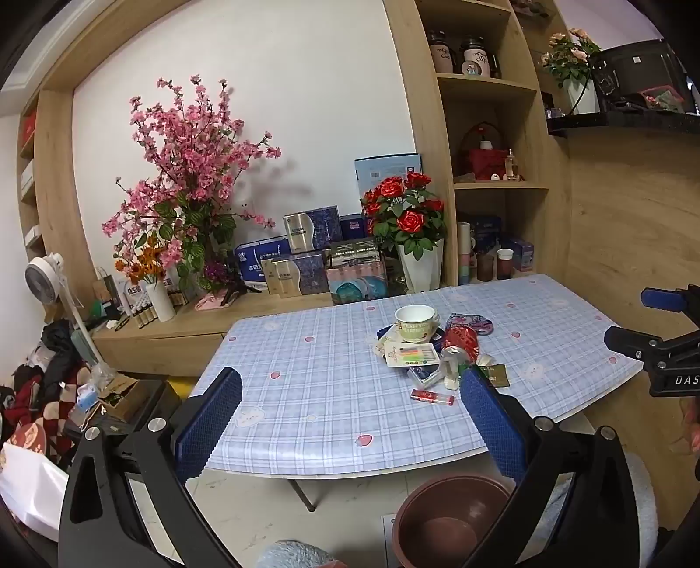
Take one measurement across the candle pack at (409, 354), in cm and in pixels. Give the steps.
Physical size: about 11.2 cm
Opposite edges: (383, 354), (437, 354)
Apparent size = 437 - 383 = 54 px
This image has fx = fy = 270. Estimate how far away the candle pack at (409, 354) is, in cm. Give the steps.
Distance = focal length * physical size / apparent size = 270 * 11.2 / 54 = 56.0 cm
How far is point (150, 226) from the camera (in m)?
0.880
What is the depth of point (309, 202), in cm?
115.8
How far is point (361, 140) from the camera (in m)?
1.040
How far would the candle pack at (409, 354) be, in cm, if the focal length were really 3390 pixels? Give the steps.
Distance = focal length * physical size / apparent size = 3390 * 11.2 / 54 = 703.1 cm
